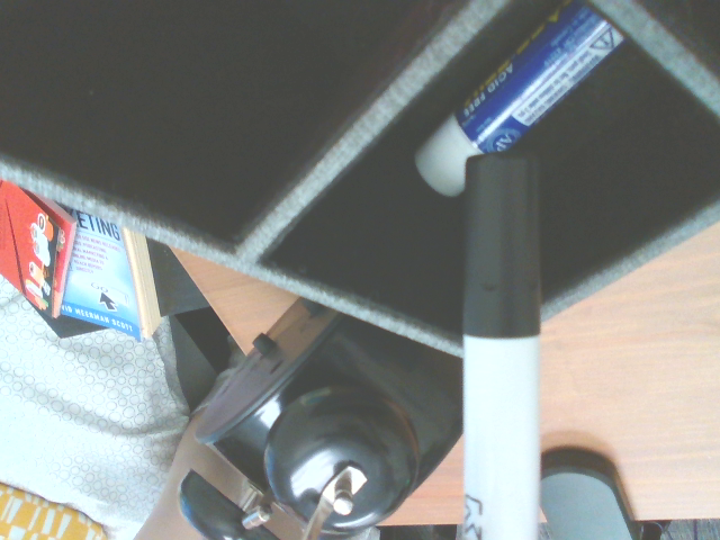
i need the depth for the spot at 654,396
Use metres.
0.271
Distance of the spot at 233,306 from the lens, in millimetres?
289
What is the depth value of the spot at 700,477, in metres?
0.292
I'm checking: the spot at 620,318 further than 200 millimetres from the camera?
yep
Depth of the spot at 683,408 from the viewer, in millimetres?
272
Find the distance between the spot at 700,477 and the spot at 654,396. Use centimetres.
5.3
